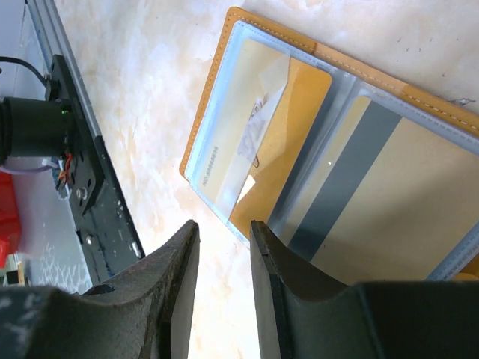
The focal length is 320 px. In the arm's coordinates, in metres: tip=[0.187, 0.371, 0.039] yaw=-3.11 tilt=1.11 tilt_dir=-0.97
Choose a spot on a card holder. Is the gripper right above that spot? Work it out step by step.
Card holder: pixel (451, 161)
Where the gripper would land: (250, 222)
Error right in the picture ≈ 0.086 m
Error up in the picture ≈ 0.028 m
Picture right, in the arm's axes = (cos(yaw), sin(yaw)) = (cos(-3.11), sin(-3.11)) = (-1.000, -0.032)
Picture up, in the arm's axes = (-sin(yaw), cos(yaw)) = (0.032, -1.000)
Move = error right * picture right + error up * picture up = 0.086 * (-1.000, -0.032) + 0.028 * (0.032, -1.000) = (-0.085, -0.031) m
Goal = tip + move = (0.187, 0.371) + (-0.085, -0.031) = (0.102, 0.340) m
Length of the move = sqrt((-0.085)^2 + (-0.031)^2) = 0.090 m
Lined up (within 0.02 m)? 0.090 >= 0.02, so no
